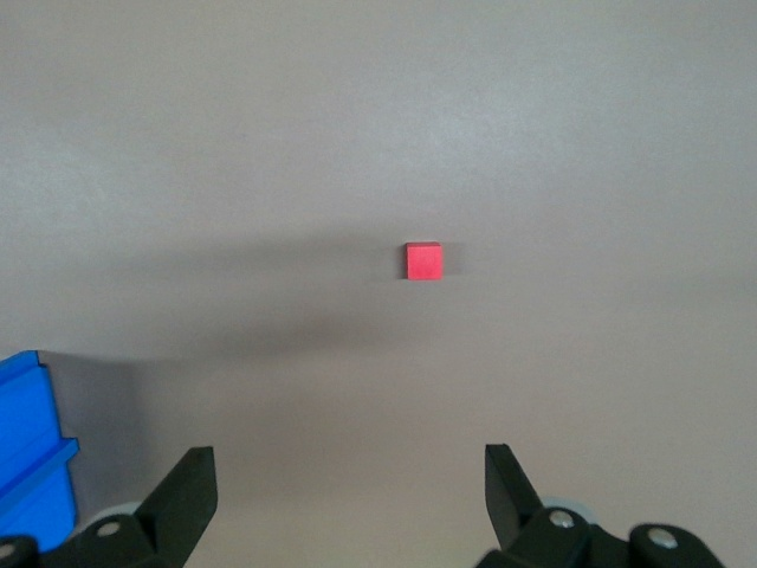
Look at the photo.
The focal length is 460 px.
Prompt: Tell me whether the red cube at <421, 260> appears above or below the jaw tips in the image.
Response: above

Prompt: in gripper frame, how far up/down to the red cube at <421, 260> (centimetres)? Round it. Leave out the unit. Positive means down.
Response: -5

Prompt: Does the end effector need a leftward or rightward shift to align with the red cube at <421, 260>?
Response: right

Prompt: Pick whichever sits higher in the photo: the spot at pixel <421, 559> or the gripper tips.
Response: the gripper tips

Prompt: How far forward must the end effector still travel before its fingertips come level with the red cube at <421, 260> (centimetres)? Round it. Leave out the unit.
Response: 32

